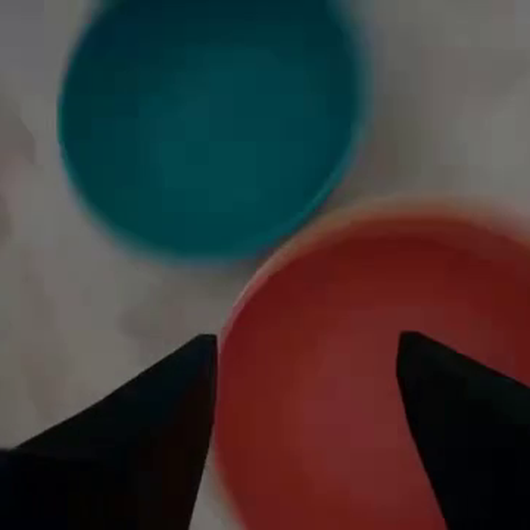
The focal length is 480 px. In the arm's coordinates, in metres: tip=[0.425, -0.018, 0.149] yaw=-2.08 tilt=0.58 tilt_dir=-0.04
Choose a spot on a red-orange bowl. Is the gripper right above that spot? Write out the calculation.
Red-orange bowl: at (352, 354)
Going straight down, the gripper lands at: (358, 343)
Gap right in the image ≈ -0.004 m
Gap up in the image ≈ -0.006 m
Image right, in the arm's axes = (cos(yaw), sin(yaw)) = (cos(-2.08), sin(-2.08)) = (-0.487, -0.873)
Image up, in the arm's axes = (-sin(yaw), cos(yaw)) = (0.873, -0.487)
Move = gap right × image right + gap up × image up = -0.004 × (-0.487, -0.873) + (-0.006) × (0.873, -0.487) = (-0.003, 0.006) m
Target = tip + move = (0.425, -0.018) + (-0.003, 0.006) = (0.422, -0.012) m
Length of the move = √((-0.003)² + 0.006²) = 0.007 m
Lined up (within 0.02 m)? 0.007 < 0.02, so yes
